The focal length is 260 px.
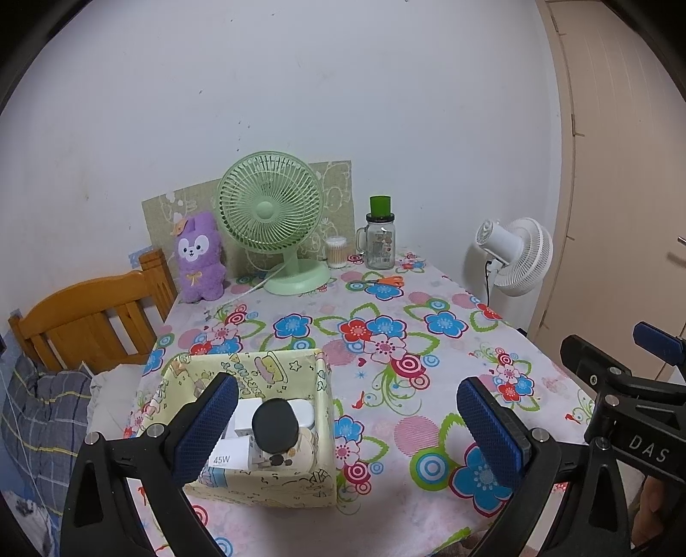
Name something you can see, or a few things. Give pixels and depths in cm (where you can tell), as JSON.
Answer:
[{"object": "white floor fan", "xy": [514, 257], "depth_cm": 74.9}, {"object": "black-lidded jar", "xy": [275, 424], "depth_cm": 26.1}, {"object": "green-capped glass jar", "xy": [380, 240]}, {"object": "yellow cartoon-print storage box", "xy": [257, 486], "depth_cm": 16.3}, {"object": "purple plush toy", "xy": [199, 257], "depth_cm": 57.0}, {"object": "wooden chair", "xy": [85, 317]}]

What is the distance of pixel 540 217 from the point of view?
97.0cm

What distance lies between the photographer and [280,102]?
526 mm

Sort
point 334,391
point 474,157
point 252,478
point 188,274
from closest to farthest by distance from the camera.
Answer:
1. point 252,478
2. point 334,391
3. point 188,274
4. point 474,157

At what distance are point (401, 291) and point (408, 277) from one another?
2.76 inches

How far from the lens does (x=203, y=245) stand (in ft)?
1.887

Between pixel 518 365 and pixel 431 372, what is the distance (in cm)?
15.4

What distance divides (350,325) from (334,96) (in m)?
0.599

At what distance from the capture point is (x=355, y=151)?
25.63 inches

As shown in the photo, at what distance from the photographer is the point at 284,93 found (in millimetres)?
515

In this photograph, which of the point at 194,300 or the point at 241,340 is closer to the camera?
the point at 241,340

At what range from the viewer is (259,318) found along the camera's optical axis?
53.0 cm

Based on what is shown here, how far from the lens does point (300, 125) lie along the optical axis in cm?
57.4

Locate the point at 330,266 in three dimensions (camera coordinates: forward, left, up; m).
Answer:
(0.723, 0.041, 0.093)

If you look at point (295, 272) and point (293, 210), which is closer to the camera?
point (293, 210)

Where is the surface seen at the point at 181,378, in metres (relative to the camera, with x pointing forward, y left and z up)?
(0.281, 0.210, -0.100)

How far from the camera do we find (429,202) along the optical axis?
0.790 metres

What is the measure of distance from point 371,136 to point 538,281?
0.681 meters
